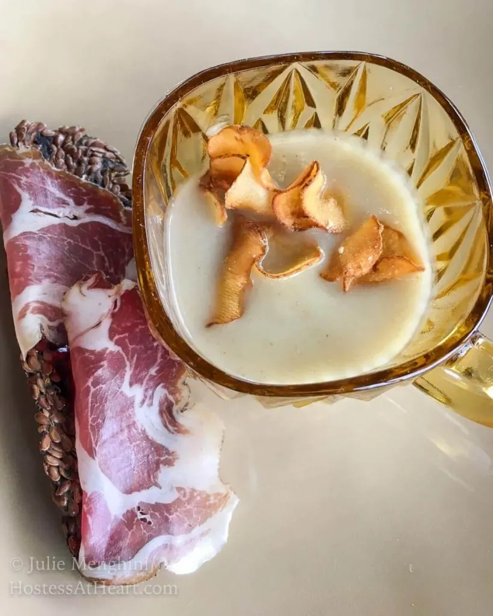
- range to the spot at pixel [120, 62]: 26.7 centimeters
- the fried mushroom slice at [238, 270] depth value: 22.5 centimeters
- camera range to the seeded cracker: 23.4 centimeters
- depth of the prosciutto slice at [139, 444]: 23.5 centimeters
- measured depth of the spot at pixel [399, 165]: 24.5 centimeters
